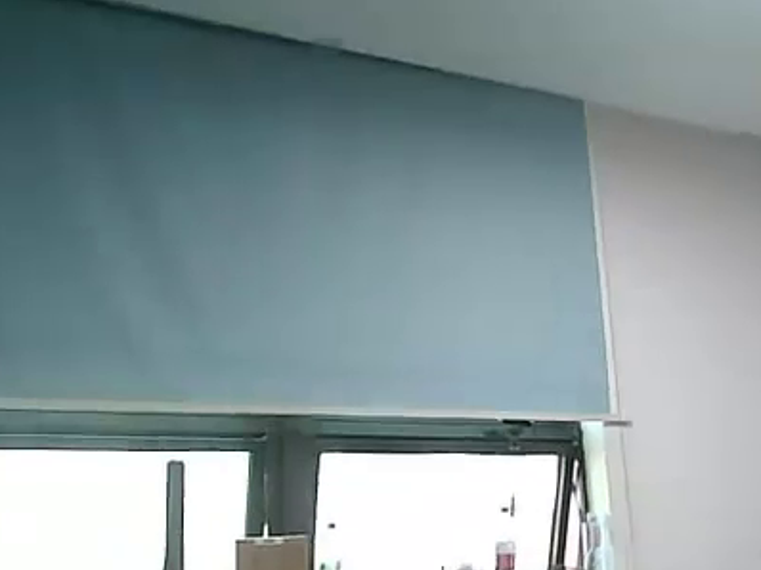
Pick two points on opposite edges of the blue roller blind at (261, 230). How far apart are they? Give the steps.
Actual size ≈ 84.0 cm
Endpoints: (257, 407), (267, 38)
Size in the image = sqrt((267 - 257)^2 + (407 - 38)^2) = 369 px
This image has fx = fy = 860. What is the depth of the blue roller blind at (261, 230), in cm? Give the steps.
Distance from the camera = focal length * actual size / size in the image = 860 * 84.0 / 369 = 195.8 cm
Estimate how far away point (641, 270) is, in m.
2.295
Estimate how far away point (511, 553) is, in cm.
216.5
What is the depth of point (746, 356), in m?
2.377
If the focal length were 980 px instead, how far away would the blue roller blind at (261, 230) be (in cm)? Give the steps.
Distance from the camera = focal length * actual size / size in the image = 980 * 84.0 / 369 = 223.1 cm
